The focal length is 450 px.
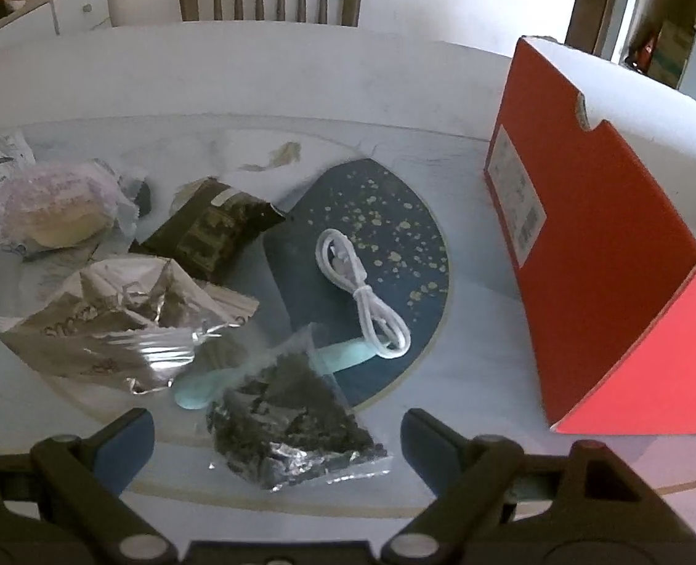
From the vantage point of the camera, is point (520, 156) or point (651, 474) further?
point (520, 156)

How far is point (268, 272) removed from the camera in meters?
0.22

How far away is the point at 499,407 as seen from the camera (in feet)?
0.60

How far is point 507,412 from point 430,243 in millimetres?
102

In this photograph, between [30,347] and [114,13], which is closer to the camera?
[30,347]

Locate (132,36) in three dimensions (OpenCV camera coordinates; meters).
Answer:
(-0.256, -0.316, 0.470)

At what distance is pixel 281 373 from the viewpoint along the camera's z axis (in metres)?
0.16

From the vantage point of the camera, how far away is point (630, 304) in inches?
5.27

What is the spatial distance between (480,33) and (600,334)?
115.5cm

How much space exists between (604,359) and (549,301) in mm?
55

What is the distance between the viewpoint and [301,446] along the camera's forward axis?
0.446 ft

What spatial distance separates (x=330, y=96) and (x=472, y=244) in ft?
0.63

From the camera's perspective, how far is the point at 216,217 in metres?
0.20

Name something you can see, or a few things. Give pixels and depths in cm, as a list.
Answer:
- foil wrapper [125,327]: 14.4 cm

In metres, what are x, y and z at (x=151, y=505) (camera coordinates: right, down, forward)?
(-0.067, 0.078, 0.136)

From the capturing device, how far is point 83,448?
8.0 cm

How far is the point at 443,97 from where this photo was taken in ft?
1.29

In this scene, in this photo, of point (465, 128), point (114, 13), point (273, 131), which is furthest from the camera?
point (114, 13)
